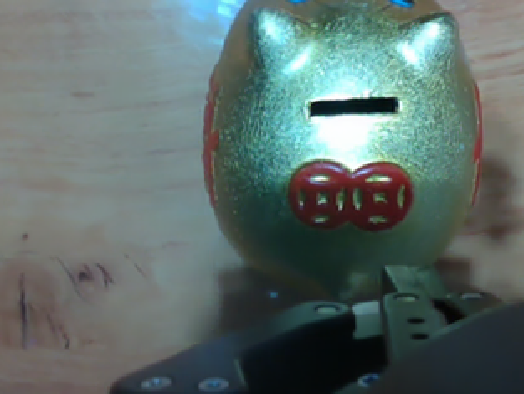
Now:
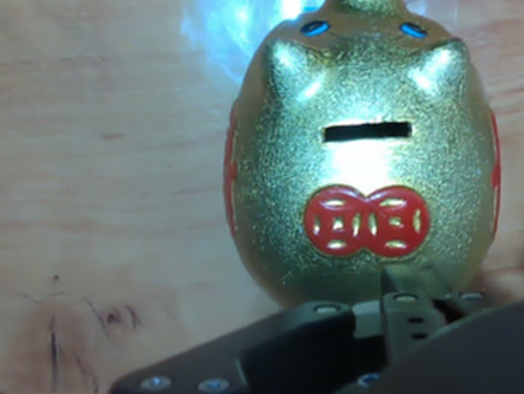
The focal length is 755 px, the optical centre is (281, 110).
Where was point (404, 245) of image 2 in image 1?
[387, 220]
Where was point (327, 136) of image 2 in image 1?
[313, 111]
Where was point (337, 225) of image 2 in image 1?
[321, 200]
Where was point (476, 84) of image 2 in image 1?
[462, 58]
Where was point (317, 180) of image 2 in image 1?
[302, 154]
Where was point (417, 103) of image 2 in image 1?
[405, 78]
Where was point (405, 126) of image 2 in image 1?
[393, 102]
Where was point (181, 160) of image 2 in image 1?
[155, 120]
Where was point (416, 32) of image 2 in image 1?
[402, 1]
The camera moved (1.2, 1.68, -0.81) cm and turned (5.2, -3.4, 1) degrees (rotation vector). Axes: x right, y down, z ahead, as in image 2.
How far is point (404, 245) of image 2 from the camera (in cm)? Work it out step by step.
Same point in image 1: (387, 220)
Lens distortion: small
With the camera's turn undone = (387, 220) rotated by (-5.2, 3.4, -1) degrees = (438, 290)
Disparity in y = 290 - 245 = 45 px
Pixels from centre = 290 - 110 = 180 px
Depth = (focal length * move down - pixels from centre * move ahead) / disparity = (755 * 1.68 - 180 * (-0.81)) / 45 = (1268.4 - (-145.8)) / 45 = 1414.2 / 45 = 31.4 cm
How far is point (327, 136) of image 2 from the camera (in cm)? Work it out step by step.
Same point in image 1: (313, 111)
Lens distortion: small
With the camera's turn undone = (313, 111) rotated by (-5.2, 3.4, -1) degrees = (359, 179)
Disparity in y = 179 - 136 = 43 px
Pixels from centre = 179 - 110 = 69 px
Depth = (focal length * move down - pixels from centre * move ahead) / disparity = (755 * 1.68 - 69 * (-0.81)) / 43 = (1268.4 - (-55.89)) / 43 = 1324.29 / 43 = 30.8 cm
